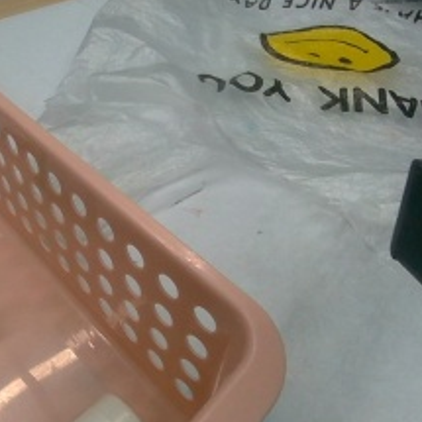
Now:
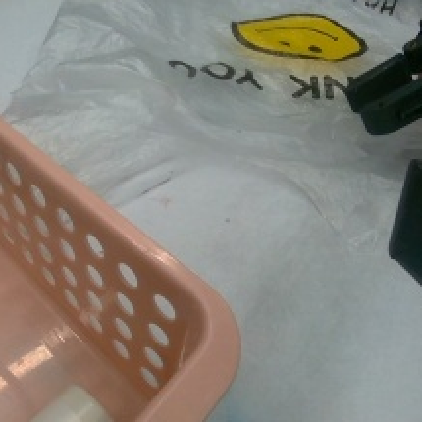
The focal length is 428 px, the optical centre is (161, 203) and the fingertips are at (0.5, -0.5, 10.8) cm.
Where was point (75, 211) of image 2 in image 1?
[115, 220]
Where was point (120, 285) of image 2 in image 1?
[159, 295]
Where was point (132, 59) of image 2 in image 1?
[164, 75]
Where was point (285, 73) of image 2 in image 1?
[314, 84]
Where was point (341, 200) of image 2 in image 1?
[374, 215]
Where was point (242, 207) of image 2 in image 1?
[274, 219]
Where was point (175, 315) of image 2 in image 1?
[216, 327]
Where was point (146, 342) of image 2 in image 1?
[183, 354]
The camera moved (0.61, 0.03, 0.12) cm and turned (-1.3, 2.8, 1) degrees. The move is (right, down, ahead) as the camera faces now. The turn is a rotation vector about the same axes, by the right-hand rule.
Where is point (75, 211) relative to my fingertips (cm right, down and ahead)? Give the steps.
Match in image 1: (115, 220)
Lens distortion: small
Without the rotation = (115, 220) rotated by (1.3, -2.8, -1) degrees = (94, 211)
Disparity in x = 94 - 75 = 19 px
Pixels from centre = 94 - 161 = -67 px
Depth = (focal length · move right - pixels from centre · move ahead) / disparity = (428 · 0.61 - (-67) · 0.12) / 19 = (261.08 - (-8.04)) / 19 = 269.12 / 19 = 14.2 cm
Right of the camera = (x - centre x) · depth / focal length = (75 - 161) · 14.2 / 428 = -2.9 cm
Down from the camera = (y - centre y) · depth / focal length = (211 - 203) · 14.2 / 428 = 0.3 cm
Offset = (right, down, depth) - fingertips = (-2.9, 0.3, 14.2) - (0.5, -0.5, 10.8) = (-3.4, 0.8, 3.4) cm
Between the fingers? no
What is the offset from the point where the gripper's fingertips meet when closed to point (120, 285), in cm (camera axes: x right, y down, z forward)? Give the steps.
Match in image 1: (159, 295)
Lens distortion: small
Without the rotation = (159, 295) rotated by (1.3, -2.8, -1) degrees = (140, 285)
Disparity in x = 140 - 120 = 20 px
Pixels from centre = 140 - 161 = -21 px
Depth = (focal length · move right - pixels from centre · move ahead) / disparity = (428 · 0.61 - (-21) · 0.12) / 20 = (261.08 - (-2.52)) / 20 = 263.6 / 20 = 13.2 cm
Right of the camera = (x - centre x) · depth / focal length = (120 - 161) · 13.2 / 428 = -1.3 cm
Down from the camera = (y - centre y) · depth / focal length = (285 - 203) · 13.2 / 428 = 2.5 cm
Offset = (right, down, depth) - fingertips = (-1.3, 2.5, 13.2) - (0.5, -0.5, 10.8) = (-1.8, 3.0, 2.4) cm
Between the fingers? no
